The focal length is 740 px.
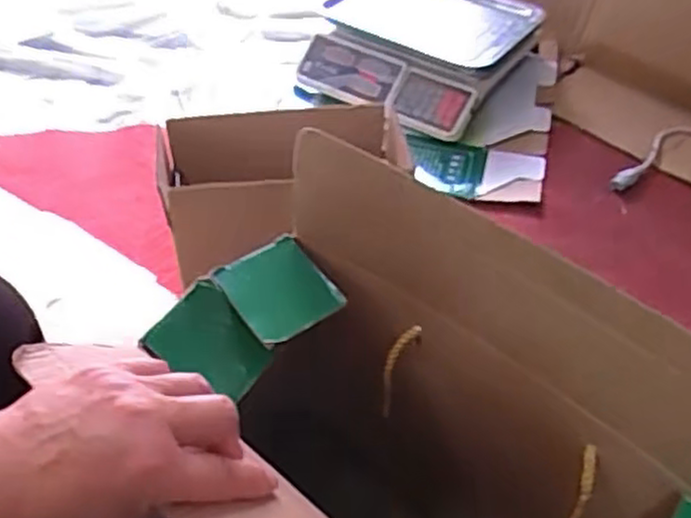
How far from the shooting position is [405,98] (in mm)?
1292

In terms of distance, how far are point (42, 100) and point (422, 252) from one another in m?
1.114

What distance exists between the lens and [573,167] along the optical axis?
3.913ft

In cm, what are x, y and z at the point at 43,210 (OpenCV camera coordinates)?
(-45.5, -7.3, 111.0)

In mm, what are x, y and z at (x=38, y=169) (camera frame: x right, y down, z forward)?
(-494, -144, 1190)

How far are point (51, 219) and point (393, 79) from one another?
615 mm

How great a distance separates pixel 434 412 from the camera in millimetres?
558

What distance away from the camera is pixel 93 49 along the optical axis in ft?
5.025

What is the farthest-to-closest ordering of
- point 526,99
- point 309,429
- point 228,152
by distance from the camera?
1. point 526,99
2. point 228,152
3. point 309,429

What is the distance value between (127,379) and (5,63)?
1292 mm

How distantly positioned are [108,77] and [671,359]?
1.250m

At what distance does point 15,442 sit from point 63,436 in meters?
0.019

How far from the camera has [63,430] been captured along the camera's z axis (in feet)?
1.007

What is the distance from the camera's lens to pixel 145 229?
1.079 meters

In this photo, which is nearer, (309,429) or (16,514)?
(16,514)

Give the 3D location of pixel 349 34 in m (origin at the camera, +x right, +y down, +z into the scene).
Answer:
(0.006, -0.394, 1.312)

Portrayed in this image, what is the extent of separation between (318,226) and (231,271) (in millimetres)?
67

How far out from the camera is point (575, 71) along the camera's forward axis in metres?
1.400

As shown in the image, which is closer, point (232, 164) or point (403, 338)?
point (403, 338)

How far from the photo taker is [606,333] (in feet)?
1.274

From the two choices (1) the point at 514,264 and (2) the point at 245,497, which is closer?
(2) the point at 245,497

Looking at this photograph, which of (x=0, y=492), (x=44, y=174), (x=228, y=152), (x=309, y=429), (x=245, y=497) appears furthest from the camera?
(x=44, y=174)

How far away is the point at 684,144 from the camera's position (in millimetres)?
1240
